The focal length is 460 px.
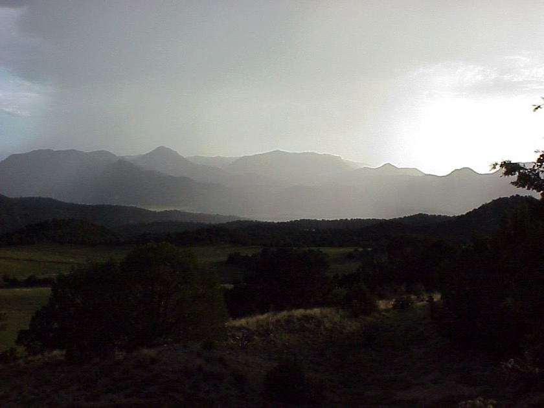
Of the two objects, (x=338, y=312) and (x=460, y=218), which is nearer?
(x=338, y=312)

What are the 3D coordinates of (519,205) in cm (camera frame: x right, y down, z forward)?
(367, 2, 690)

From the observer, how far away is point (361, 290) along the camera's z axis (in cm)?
2120

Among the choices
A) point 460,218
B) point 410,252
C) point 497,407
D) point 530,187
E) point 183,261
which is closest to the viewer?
point 530,187

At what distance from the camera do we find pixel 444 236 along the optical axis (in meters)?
49.6

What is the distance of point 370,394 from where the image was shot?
11.4 meters

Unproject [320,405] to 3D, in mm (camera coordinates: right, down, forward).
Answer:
(1086, 4464, 10297)

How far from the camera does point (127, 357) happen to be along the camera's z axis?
11.9 meters

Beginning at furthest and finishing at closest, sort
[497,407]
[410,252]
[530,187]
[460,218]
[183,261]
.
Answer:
[460,218] > [410,252] > [183,261] > [497,407] > [530,187]

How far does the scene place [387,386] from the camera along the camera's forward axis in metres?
12.0

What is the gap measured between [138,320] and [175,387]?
528 cm

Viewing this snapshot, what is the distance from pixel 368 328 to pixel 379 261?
2751cm

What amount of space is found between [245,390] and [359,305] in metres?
10.3

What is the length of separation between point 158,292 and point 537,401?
36.3ft

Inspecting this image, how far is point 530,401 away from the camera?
27.2 feet

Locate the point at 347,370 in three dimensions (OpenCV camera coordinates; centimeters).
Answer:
(222, 488, 1362)

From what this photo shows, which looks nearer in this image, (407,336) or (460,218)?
(407,336)

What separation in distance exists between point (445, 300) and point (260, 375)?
6.72 m

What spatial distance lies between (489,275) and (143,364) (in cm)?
1001

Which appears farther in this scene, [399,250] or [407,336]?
[399,250]

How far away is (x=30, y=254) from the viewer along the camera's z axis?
7812 cm

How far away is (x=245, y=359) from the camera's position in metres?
12.9

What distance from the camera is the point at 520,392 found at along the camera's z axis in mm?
9359
